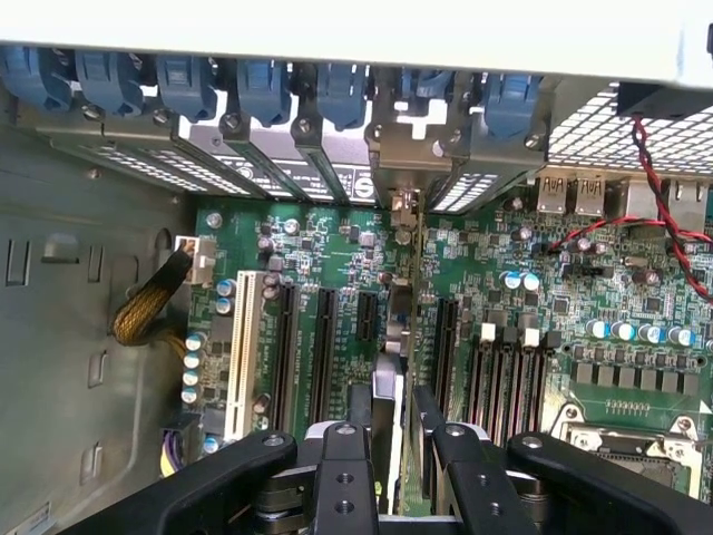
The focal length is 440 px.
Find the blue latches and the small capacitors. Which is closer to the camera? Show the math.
Blue latches: at (334, 95), depth ≈ 10.6 cm
Small capacitors: at (518, 281), depth ≈ 21.9 cm
Comparison: 10.6 < 21.9
Closer to the camera: blue latches
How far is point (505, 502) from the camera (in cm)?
7.6
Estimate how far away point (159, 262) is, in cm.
21.7
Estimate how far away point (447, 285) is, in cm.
22.5
